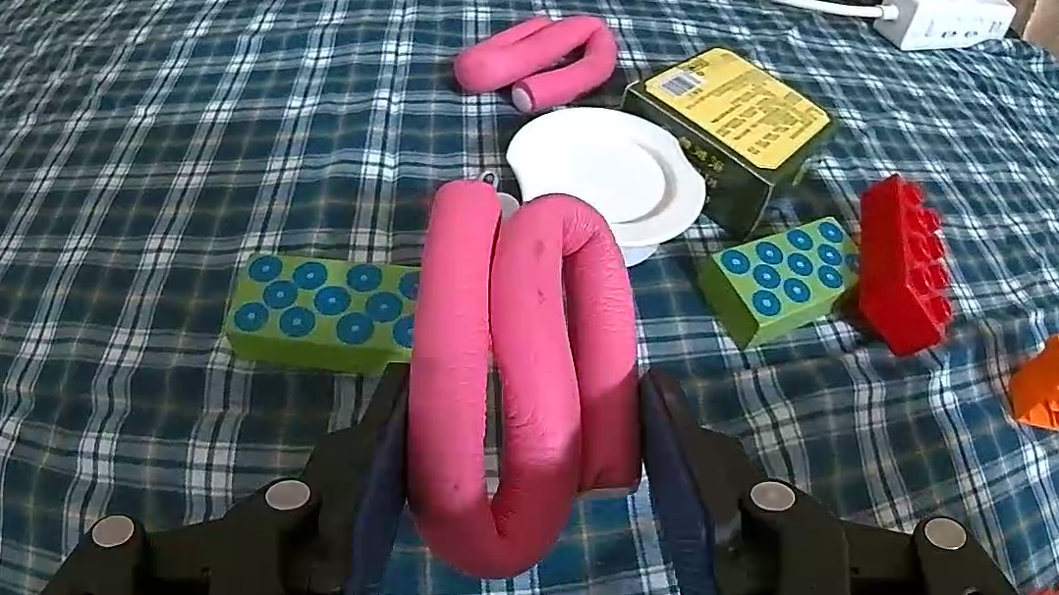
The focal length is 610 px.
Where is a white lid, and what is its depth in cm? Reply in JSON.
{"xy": [614, 161], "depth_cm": 20.3}
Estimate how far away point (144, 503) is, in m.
0.122
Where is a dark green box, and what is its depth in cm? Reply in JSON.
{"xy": [740, 126], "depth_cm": 20.6}
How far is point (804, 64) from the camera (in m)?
0.311
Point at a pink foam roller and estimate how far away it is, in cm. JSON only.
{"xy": [494, 285], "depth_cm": 11.3}
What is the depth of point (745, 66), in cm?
23.6
